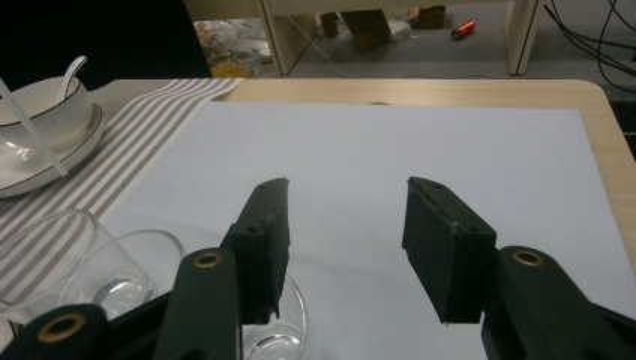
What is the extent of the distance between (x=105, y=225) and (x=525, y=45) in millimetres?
1700

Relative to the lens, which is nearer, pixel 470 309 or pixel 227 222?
pixel 470 309

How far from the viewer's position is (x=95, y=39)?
43.88 inches

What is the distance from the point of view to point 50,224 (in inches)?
9.12

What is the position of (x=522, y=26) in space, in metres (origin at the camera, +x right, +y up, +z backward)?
(0.875, 0.660, -1.384)

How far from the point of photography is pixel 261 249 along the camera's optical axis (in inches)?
2.97

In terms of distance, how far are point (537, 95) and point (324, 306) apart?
35.4cm

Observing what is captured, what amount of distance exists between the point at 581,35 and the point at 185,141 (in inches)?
80.19

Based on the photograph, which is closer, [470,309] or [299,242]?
[470,309]

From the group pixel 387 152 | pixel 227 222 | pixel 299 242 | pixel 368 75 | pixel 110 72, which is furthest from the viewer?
pixel 368 75

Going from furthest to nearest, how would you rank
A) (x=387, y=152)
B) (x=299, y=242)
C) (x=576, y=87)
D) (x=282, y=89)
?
(x=282, y=89)
(x=576, y=87)
(x=387, y=152)
(x=299, y=242)

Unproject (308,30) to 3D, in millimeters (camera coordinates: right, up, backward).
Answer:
(-63, 965, -2098)

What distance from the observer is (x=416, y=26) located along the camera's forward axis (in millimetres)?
2031

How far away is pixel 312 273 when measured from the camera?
25.5 cm

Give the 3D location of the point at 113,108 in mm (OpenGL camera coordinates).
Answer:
(-328, 115, -519)

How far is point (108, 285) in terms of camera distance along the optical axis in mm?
212

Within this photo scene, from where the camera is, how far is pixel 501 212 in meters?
0.26

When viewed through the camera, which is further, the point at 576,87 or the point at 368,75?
the point at 368,75

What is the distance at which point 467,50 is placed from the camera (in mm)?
1762

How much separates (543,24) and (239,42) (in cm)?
184.3

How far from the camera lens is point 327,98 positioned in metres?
0.46

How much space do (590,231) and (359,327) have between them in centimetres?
18.3

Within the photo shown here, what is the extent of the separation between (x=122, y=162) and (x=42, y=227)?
19.3 cm
